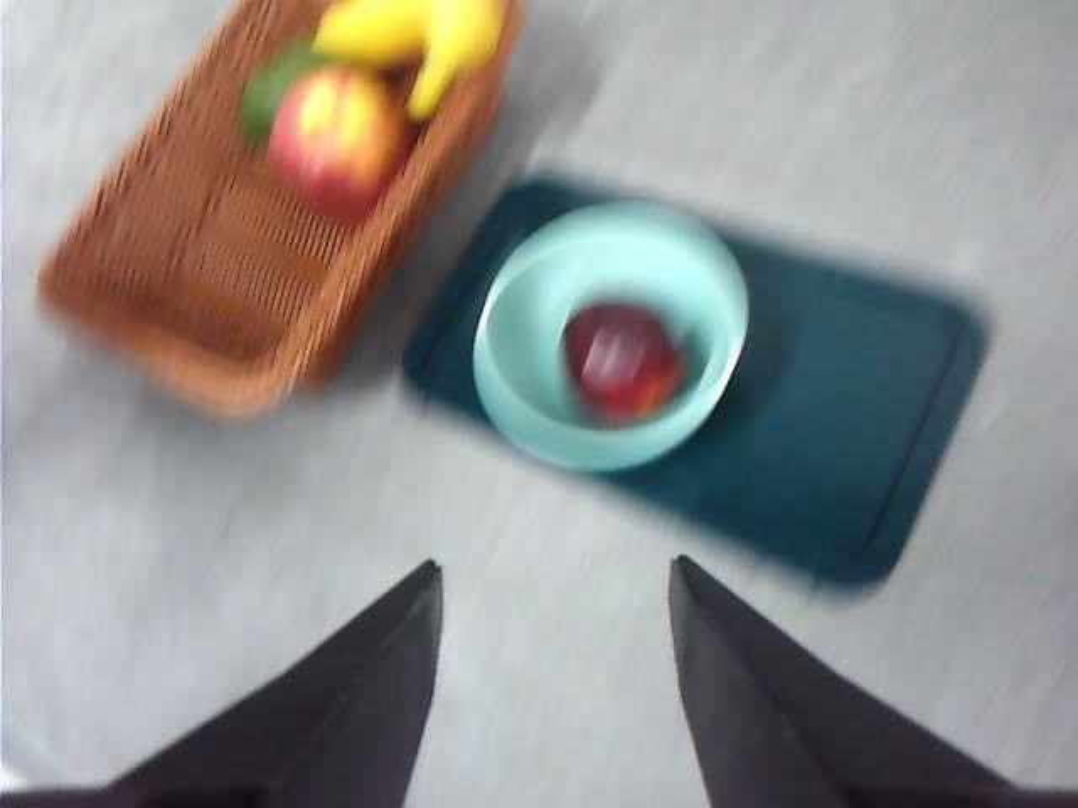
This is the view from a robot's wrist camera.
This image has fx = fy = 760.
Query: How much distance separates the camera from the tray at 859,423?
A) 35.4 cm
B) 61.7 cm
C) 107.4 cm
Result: A
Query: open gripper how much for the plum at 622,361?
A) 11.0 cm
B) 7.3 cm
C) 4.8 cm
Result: C
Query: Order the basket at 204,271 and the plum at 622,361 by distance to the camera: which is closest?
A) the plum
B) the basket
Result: A
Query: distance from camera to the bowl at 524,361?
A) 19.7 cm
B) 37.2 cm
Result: B
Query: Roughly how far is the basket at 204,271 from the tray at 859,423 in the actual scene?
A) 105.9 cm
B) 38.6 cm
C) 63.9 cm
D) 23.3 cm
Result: B
